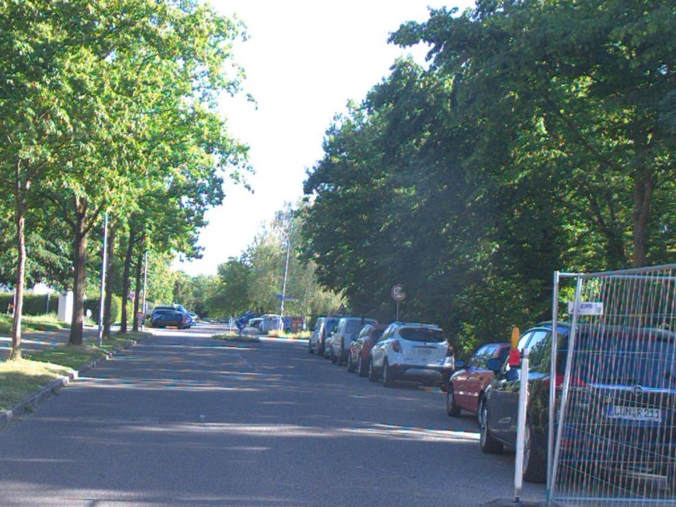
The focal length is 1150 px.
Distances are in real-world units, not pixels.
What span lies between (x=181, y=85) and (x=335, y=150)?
16282mm

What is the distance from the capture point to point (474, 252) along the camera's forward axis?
33.0 m

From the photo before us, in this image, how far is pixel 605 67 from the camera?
20962mm

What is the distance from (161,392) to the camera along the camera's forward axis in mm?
22593

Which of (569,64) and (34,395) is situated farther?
(569,64)

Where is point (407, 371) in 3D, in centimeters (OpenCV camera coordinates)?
(178, 286, 2926)

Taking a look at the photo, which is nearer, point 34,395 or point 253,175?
point 34,395

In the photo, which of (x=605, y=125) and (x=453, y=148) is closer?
(x=605, y=125)

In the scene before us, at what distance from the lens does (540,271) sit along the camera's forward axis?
3405 centimetres

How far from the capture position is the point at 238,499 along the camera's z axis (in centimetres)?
972

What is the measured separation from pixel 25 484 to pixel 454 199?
20.9 m

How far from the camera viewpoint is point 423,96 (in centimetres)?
2968

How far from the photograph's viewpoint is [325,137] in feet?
215

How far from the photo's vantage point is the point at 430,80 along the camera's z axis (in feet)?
98.6

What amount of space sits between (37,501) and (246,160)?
2686 centimetres

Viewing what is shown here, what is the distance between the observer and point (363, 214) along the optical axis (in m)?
52.2

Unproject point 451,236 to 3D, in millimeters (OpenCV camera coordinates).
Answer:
(3252, -446, 33269)

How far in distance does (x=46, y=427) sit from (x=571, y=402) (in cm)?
815

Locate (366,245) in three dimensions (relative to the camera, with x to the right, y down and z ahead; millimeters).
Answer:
(1235, -356, 52030)

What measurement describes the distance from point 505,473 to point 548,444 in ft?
3.41

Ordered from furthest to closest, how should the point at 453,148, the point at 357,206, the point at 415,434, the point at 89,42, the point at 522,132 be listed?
the point at 357,206, the point at 453,148, the point at 522,132, the point at 89,42, the point at 415,434

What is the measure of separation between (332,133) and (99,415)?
4948 cm

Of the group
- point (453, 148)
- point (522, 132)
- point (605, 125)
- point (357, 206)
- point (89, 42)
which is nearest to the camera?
point (89, 42)
